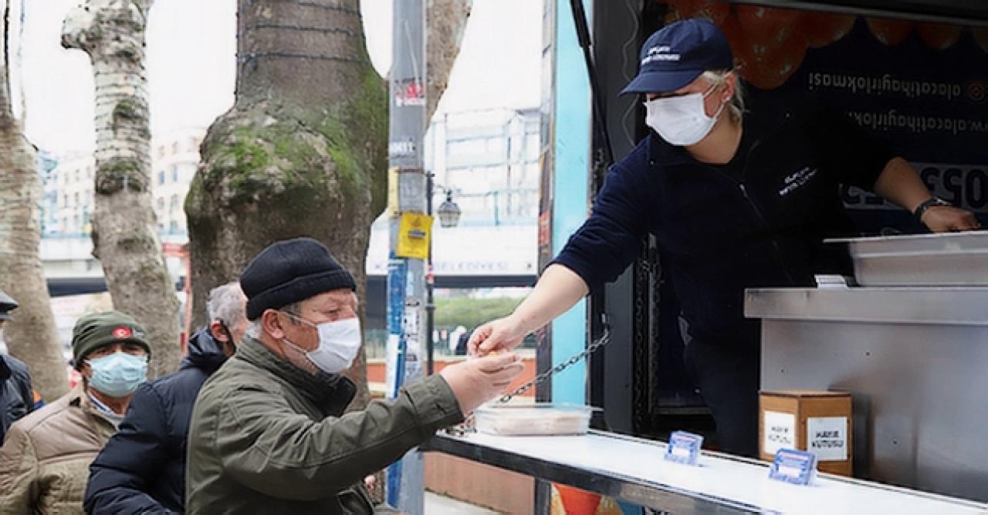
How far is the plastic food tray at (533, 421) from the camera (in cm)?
345.7
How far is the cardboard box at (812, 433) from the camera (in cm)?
268.6
